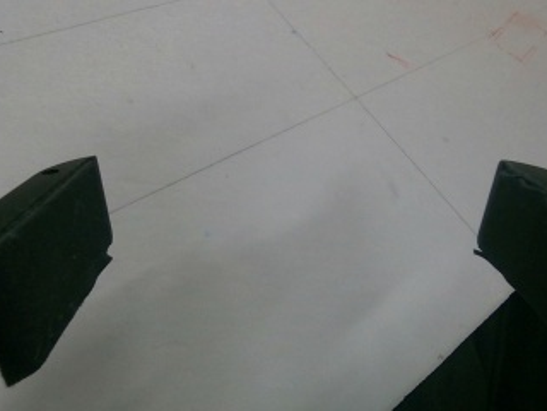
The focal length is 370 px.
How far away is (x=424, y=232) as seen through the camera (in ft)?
0.51

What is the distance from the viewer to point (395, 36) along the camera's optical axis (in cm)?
20.8

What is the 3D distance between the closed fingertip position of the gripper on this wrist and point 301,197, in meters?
0.04

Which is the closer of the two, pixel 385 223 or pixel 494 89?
pixel 385 223

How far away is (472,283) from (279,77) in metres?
0.12

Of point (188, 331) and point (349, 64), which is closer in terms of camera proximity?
point (188, 331)

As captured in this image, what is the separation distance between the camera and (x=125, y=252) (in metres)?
0.13

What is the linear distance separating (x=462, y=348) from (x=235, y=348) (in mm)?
84

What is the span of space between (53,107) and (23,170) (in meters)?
0.03

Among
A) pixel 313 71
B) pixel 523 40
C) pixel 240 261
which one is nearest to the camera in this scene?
pixel 240 261

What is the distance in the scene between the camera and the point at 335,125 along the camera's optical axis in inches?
6.70

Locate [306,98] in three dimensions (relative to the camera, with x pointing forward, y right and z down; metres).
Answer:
(0.174, 0.016, -0.050)

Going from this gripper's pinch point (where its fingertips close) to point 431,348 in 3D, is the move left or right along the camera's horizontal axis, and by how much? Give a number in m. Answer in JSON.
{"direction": "right", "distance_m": 0.053}

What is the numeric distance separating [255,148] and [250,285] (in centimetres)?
5.8

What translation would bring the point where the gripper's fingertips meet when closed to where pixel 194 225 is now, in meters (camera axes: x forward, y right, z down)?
(0.028, -0.033, 0.012)

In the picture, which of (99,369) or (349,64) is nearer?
(99,369)

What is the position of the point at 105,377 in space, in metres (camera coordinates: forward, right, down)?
(0.109, -0.050, 0.051)

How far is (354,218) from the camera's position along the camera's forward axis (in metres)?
0.15

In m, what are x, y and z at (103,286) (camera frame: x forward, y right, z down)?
(0.120, -0.055, 0.026)

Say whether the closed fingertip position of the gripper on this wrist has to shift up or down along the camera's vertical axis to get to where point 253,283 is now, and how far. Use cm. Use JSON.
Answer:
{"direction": "down", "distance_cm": 3.2}

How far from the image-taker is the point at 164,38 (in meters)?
0.17

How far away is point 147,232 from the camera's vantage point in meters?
0.13

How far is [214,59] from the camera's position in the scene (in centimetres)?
17.3

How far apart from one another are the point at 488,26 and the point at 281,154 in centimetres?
17.6

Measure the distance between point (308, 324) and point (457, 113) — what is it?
0.445 ft

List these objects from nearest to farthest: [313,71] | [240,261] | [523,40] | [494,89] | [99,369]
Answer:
[99,369], [240,261], [313,71], [494,89], [523,40]

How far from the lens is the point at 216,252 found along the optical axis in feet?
0.43
